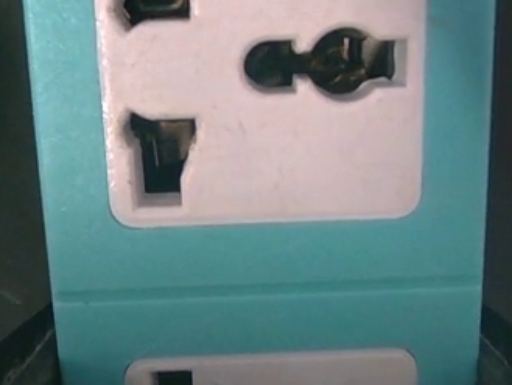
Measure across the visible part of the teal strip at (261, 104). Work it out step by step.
Real size ≈ 5.1 cm
Opposite edges: (33, 104), (490, 104)
Apparent size = 490 − 33 = 457 px
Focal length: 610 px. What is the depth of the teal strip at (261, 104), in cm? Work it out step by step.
Distance = focal length × real size / apparent size = 610 × 5.1 / 457 = 6.8 cm
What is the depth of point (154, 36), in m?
0.07
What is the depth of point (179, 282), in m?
0.07
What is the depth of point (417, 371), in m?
0.07
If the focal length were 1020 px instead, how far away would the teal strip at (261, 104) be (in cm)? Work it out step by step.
Distance = focal length × real size / apparent size = 1020 × 5.1 / 457 = 11.4 cm
